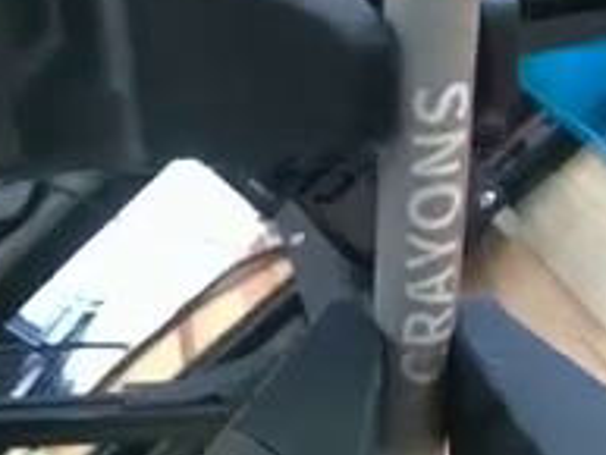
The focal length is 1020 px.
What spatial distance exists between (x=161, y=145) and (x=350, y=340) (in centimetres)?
3.8

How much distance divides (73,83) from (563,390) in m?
0.073

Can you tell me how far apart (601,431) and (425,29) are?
0.034 metres

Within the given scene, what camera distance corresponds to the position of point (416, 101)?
0.086 m

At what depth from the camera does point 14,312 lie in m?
0.927

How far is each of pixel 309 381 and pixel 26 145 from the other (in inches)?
2.64

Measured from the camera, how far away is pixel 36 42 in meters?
0.128

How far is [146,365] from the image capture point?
0.721 meters

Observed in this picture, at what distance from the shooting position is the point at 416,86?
8.5cm

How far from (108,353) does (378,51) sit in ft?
2.339

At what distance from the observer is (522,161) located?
54.7cm

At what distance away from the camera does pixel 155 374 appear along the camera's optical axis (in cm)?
70.7

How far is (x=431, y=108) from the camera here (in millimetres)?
85

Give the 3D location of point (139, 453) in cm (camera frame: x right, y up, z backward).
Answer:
(-9.4, -13.0, -59.8)

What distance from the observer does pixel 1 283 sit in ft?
2.982

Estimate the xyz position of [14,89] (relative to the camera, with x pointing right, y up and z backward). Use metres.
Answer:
(-0.037, 0.018, -0.132)

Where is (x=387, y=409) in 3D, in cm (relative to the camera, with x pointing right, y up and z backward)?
(0.8, -1.7, -9.7)
